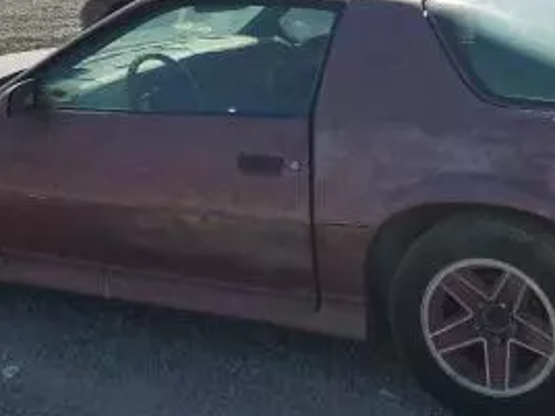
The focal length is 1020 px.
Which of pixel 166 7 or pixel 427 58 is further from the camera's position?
pixel 166 7

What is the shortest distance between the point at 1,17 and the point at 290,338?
11.8 metres

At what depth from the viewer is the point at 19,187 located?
402 cm

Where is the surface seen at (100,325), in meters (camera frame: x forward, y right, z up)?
(4.27, -0.72, -0.48)

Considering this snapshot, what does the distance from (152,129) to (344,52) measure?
781 millimetres

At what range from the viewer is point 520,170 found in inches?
119

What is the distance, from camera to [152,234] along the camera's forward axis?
148 inches

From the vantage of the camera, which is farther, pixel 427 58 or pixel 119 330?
pixel 119 330

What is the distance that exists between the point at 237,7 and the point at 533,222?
4.59ft

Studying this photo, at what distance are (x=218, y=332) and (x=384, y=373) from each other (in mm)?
756

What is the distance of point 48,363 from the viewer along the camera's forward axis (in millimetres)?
3986

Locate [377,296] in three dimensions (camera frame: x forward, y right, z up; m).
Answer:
(3.44, 0.34, -0.30)

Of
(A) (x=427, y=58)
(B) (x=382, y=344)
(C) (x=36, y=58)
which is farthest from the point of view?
(C) (x=36, y=58)

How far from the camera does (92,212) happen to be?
3.86 metres

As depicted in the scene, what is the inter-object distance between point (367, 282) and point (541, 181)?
2.34 ft

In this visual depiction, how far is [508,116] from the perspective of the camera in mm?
3071

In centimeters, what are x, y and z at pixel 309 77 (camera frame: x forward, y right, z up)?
(346, 11, 44)

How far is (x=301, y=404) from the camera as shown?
3567 mm

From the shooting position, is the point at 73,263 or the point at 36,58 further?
the point at 36,58

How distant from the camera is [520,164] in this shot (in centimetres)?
302

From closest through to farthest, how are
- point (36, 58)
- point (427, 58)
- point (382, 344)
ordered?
1. point (427, 58)
2. point (382, 344)
3. point (36, 58)

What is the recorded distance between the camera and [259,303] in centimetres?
361

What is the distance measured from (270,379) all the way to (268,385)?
47mm
